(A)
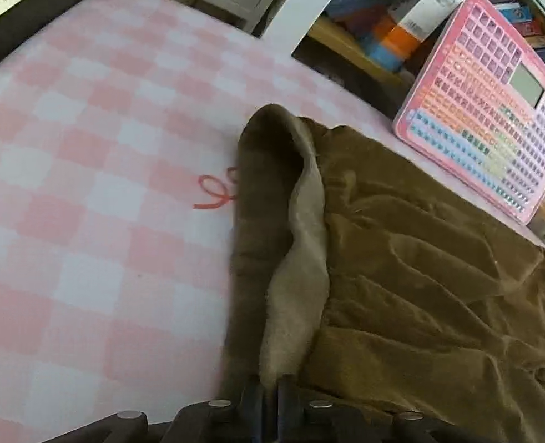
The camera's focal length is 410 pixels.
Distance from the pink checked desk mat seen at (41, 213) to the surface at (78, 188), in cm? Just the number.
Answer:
2.6
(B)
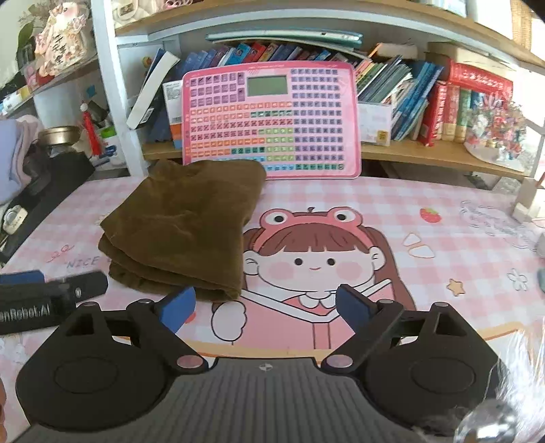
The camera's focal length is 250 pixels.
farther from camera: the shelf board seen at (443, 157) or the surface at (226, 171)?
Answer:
shelf board seen at (443, 157)
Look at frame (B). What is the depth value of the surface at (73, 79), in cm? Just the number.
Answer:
59.8
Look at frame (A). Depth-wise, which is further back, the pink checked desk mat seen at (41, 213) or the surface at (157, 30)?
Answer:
surface at (157, 30)
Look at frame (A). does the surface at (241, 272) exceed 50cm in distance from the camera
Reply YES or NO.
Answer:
NO
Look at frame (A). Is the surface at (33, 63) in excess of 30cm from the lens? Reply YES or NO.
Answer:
NO
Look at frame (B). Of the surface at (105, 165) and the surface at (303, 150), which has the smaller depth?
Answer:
surface at (303, 150)
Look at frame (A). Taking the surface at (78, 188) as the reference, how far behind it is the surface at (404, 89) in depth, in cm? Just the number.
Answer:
28.7
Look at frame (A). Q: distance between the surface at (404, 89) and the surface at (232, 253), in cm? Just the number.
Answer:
36.6
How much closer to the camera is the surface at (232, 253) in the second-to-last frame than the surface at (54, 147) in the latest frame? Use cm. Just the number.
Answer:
30.5
